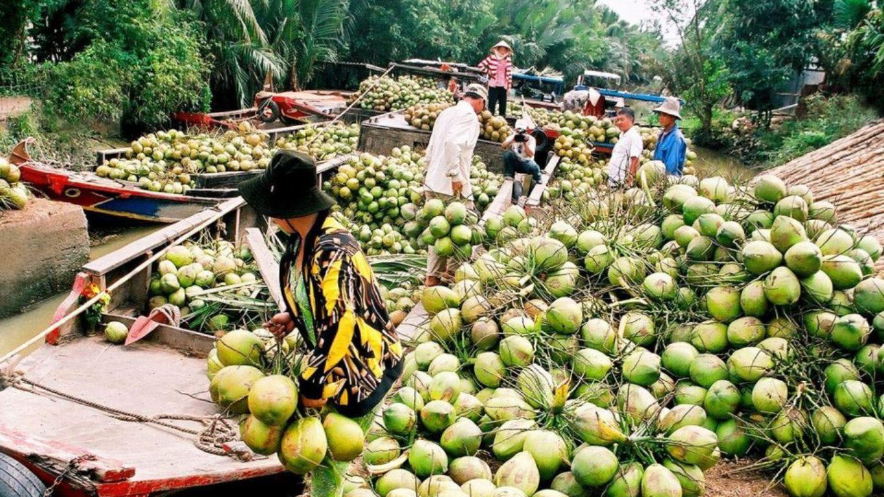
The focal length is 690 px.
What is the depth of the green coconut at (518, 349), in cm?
295.5
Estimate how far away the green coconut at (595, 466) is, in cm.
227.5
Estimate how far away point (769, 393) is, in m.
2.672
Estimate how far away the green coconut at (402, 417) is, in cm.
263.5
